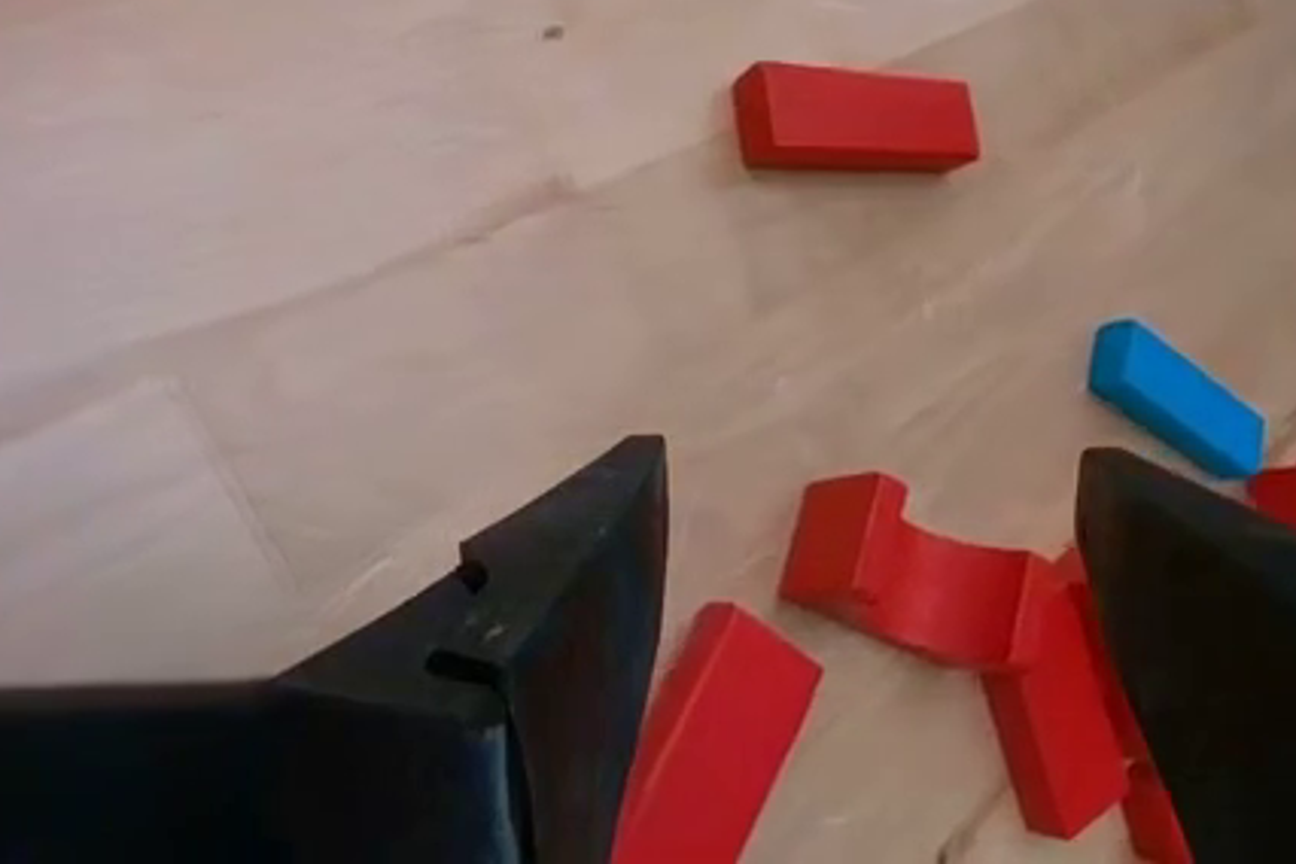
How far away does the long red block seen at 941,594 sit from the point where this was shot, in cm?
approx. 25.0cm
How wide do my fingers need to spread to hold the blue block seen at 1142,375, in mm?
approx. 28mm
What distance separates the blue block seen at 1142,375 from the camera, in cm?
approx. 31.9cm
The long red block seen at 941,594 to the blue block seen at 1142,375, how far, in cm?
approx. 11.5cm
